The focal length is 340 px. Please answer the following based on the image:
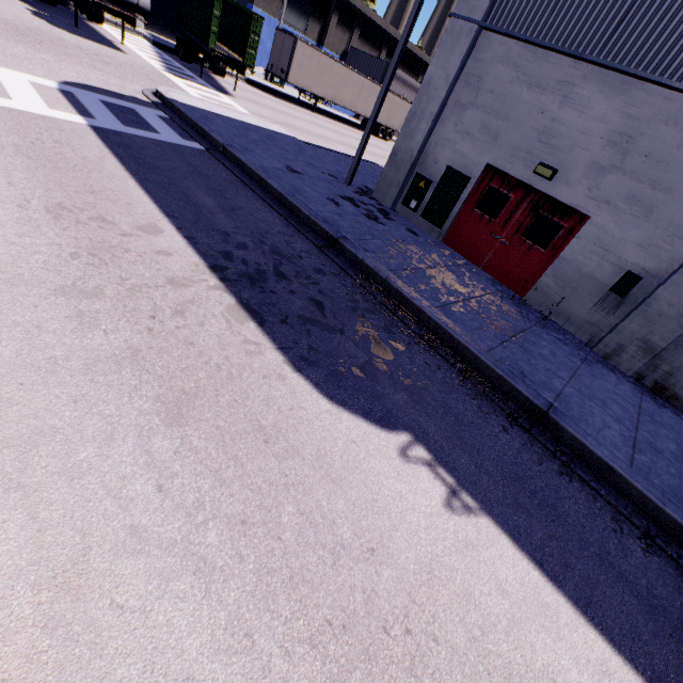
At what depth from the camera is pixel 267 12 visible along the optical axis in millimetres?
36312

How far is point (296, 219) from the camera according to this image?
773cm

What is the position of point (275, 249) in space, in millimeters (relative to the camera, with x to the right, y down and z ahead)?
(-1218, -1713, 6336)

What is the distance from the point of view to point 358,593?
2520 millimetres

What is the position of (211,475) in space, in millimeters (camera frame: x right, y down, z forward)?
(-1046, 1081, 2756)

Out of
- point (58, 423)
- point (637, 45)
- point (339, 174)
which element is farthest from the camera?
point (339, 174)

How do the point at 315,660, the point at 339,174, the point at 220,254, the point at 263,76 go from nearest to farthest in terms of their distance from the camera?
the point at 315,660
the point at 220,254
the point at 339,174
the point at 263,76

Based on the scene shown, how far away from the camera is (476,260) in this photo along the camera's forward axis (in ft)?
33.1

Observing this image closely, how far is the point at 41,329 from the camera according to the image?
124 inches

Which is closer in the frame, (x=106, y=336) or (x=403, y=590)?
(x=403, y=590)

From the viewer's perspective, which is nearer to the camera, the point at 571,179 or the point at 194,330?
the point at 194,330

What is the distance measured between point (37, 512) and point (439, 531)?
3.08 metres

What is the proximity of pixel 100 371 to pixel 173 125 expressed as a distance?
32.0 ft

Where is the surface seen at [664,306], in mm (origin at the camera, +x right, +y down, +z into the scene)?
(6913, -743, 7312)

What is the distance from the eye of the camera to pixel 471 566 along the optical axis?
9.98ft

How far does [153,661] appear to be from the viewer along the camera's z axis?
1873 mm

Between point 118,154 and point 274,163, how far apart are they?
14.0 feet

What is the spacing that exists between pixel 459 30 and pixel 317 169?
5.26 m

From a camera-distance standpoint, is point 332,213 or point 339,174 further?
point 339,174

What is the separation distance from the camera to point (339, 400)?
3975 mm

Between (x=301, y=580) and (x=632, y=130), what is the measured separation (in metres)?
10.2

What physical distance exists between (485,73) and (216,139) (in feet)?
24.3

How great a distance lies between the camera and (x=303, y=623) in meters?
2.26
